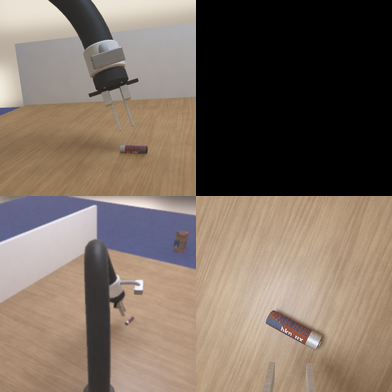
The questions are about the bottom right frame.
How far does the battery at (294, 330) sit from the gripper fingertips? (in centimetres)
Roughly 3.6 centimetres.
